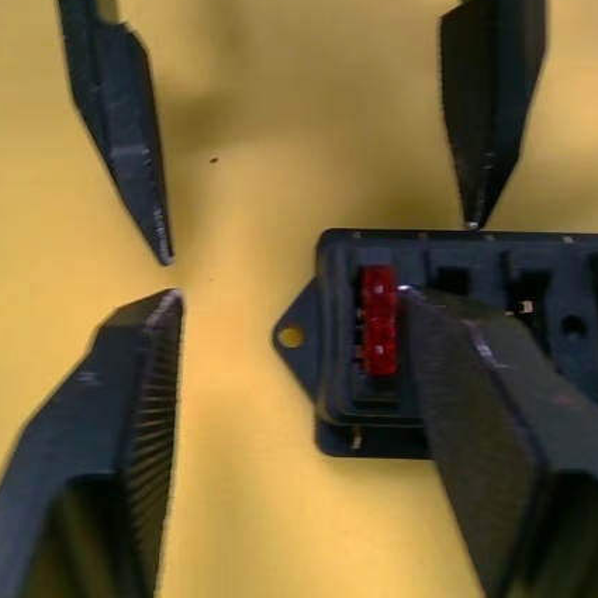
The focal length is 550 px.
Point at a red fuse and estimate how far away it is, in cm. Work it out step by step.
Position in the image: (379, 280)
Edge pixels: (378, 266), (378, 376)
Size in pixels = 376 - 266 = 110 px
Real size ≈ 2.1 cm
Distance = focal length × real size / size in pixels = 550 × 2.1 / 110 = 10.5 cm
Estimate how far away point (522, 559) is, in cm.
6.3
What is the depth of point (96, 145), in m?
0.117
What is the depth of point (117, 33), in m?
0.114
